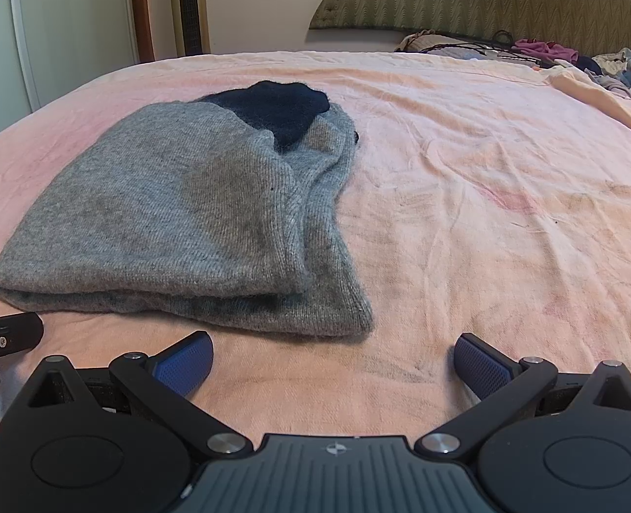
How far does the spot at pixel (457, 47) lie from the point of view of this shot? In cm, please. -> Depth: 96.9 centimetres.
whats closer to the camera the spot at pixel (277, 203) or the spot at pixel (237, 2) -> The spot at pixel (277, 203) is closer.
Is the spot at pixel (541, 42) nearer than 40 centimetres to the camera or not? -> No.
